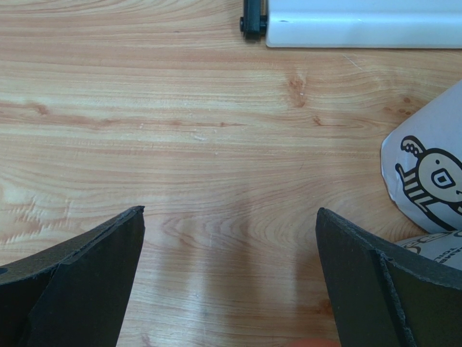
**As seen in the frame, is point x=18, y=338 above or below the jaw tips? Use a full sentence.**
In the frame, point x=18, y=338 is below the jaw tips.

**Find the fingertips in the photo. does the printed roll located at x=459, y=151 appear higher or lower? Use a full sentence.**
The printed roll located at x=459, y=151 is higher in the photo.

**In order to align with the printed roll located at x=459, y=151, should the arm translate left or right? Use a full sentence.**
The side of the gripper that the printed roll located at x=459, y=151 is on is the right.

